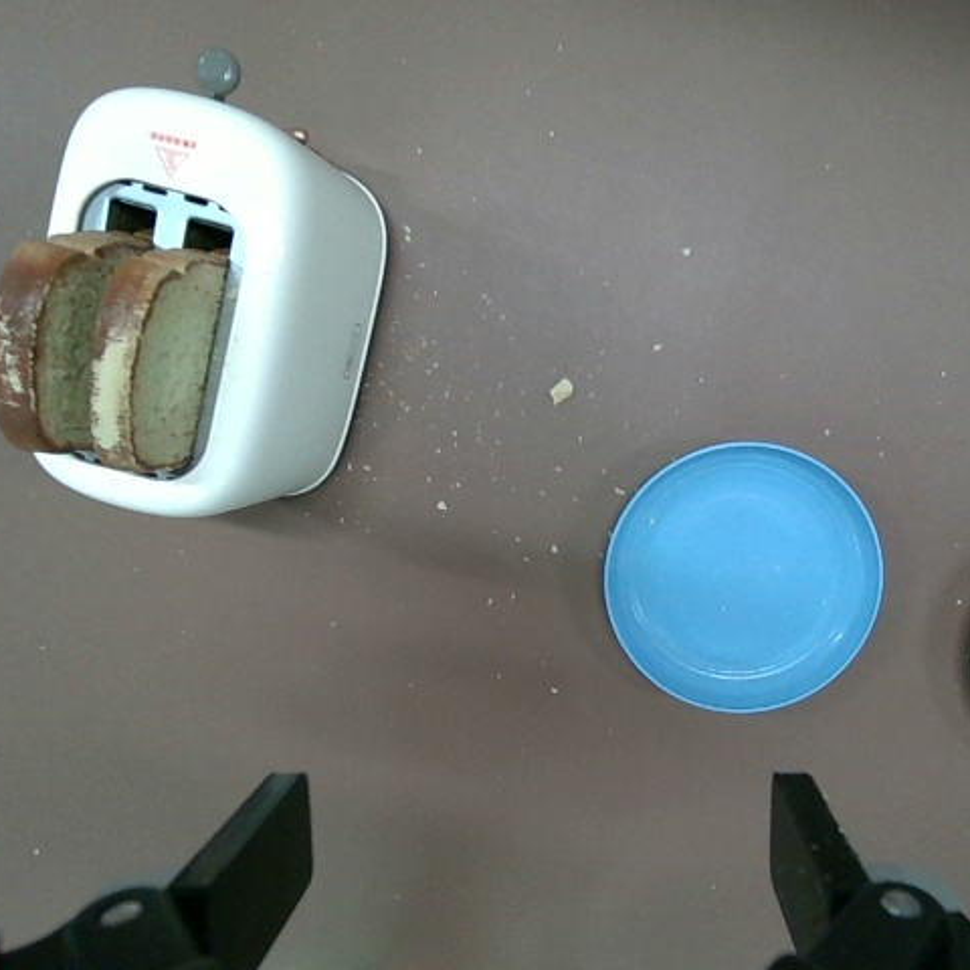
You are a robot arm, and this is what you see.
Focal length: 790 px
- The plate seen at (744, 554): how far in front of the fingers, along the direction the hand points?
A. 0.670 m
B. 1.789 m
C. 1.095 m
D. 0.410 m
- D
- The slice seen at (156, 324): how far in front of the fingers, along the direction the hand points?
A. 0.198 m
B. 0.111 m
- A
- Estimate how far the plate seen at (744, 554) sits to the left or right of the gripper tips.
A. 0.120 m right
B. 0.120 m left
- A
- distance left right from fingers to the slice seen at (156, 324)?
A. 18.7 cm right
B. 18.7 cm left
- B
